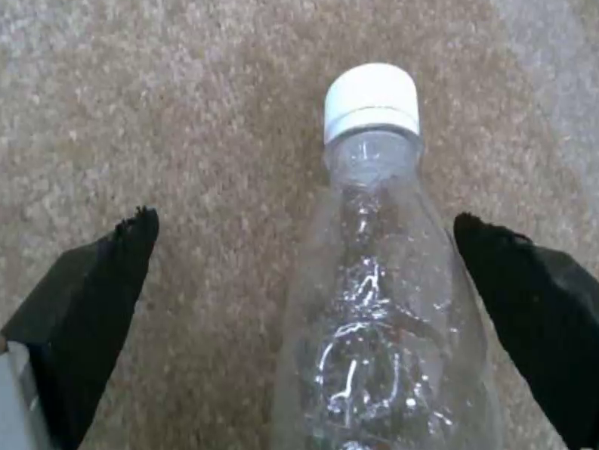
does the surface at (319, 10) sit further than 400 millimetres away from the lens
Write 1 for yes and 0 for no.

0

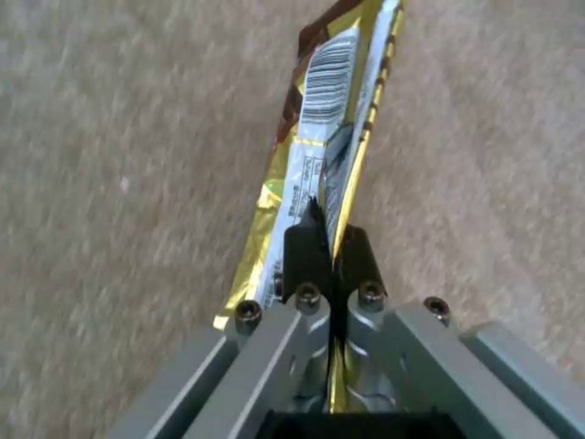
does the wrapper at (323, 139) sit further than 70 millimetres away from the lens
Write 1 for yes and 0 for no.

1

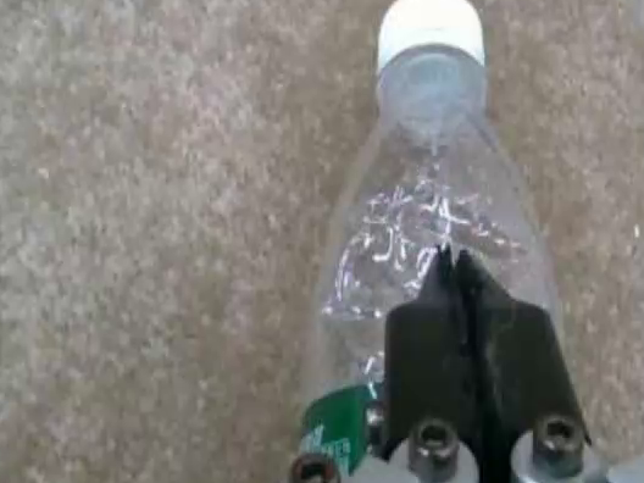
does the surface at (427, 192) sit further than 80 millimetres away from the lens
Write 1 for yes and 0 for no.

1

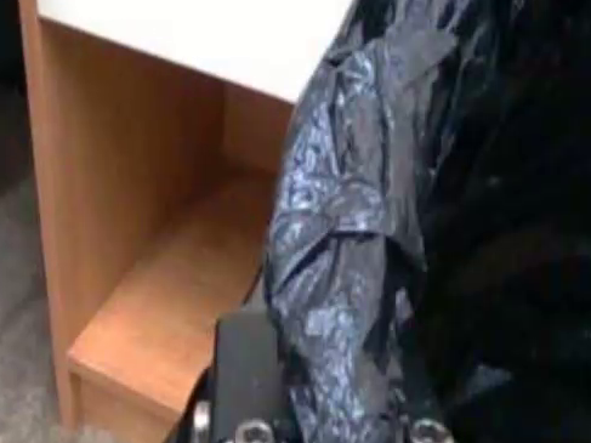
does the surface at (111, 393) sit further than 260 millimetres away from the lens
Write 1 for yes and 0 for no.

1

